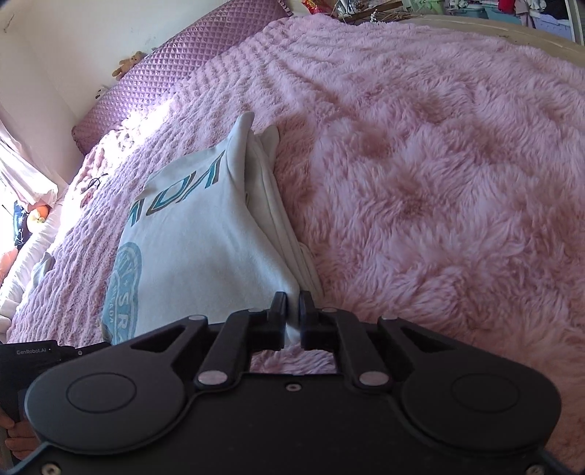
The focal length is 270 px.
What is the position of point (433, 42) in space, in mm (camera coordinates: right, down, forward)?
(195, -269, 272)

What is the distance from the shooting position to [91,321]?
0.275 m

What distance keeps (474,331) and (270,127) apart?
0.329 meters

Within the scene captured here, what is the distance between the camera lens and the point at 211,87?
1280 millimetres

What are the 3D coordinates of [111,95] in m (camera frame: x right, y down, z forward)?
(-1.444, -1.106, 1.590)

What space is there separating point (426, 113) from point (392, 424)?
8.56 inches

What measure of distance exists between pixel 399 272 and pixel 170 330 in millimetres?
105

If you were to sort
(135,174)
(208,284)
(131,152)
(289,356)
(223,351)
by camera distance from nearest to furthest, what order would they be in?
(223,351)
(289,356)
(208,284)
(135,174)
(131,152)

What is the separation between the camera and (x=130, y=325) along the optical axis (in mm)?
199

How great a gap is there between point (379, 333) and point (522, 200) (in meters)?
0.105

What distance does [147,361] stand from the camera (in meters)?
0.057

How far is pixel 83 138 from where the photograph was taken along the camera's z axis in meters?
1.690

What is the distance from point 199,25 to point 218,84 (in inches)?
31.19

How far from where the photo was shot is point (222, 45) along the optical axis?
4.991 feet

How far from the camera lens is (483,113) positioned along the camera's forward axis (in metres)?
0.150

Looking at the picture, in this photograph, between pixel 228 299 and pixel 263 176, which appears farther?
pixel 263 176

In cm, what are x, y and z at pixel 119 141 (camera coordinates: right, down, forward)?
(-114.0, -61.6, 144.8)

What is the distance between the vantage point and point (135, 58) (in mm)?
1574

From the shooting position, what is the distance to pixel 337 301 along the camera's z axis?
13.9 centimetres

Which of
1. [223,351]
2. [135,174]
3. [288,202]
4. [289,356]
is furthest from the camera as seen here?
[135,174]

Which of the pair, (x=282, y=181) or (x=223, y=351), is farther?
(x=282, y=181)

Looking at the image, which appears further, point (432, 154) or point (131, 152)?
point (131, 152)

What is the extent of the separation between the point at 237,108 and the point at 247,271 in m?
0.463
